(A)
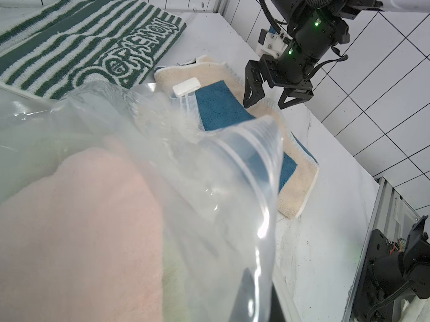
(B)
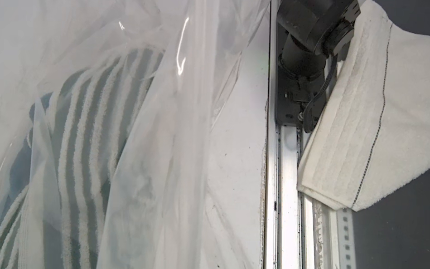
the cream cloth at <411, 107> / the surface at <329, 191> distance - 6.9 inches.
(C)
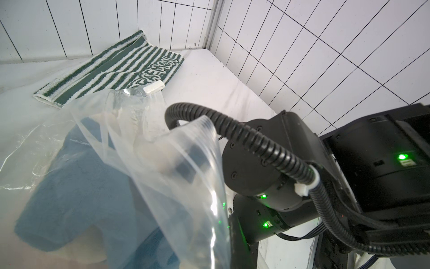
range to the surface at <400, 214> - 3.9 inches.
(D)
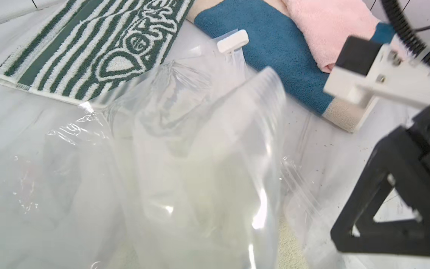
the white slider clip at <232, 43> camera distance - 14.3 inches.
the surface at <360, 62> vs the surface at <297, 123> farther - The surface at <297, 123>.
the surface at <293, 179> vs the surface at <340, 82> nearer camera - The surface at <340, 82>.
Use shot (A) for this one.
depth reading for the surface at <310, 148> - 19.1 inches.
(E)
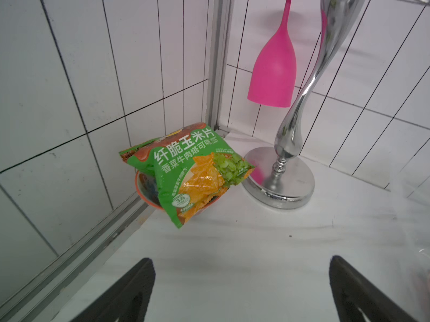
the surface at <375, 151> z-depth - 14.6 inches.
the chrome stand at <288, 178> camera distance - 12.7 inches.
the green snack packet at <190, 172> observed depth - 8.8 inches.
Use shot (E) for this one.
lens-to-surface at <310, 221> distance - 11.0 inches.
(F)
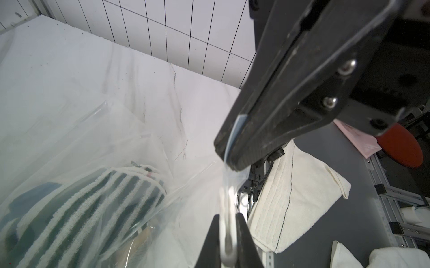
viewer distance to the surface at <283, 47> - 2.5 inches.
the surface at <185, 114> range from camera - 17.2 inches.
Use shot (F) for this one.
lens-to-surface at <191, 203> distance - 13.0 inches.
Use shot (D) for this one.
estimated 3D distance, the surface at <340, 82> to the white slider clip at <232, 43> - 8.5 inches.
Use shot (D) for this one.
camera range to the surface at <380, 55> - 6.2 inches.
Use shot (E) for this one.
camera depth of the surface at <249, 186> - 12.5 inches.
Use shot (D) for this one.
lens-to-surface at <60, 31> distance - 14.8 inches.
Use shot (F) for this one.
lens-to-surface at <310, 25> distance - 2.5 inches.
